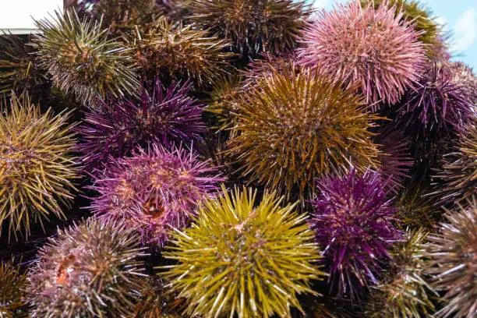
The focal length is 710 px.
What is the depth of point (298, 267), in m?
0.346
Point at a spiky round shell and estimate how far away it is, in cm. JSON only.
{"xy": [299, 131], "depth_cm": 36.5}
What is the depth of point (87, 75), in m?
0.390
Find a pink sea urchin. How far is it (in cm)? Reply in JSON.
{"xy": [155, 189], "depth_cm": 37.2}
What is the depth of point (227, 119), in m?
0.432
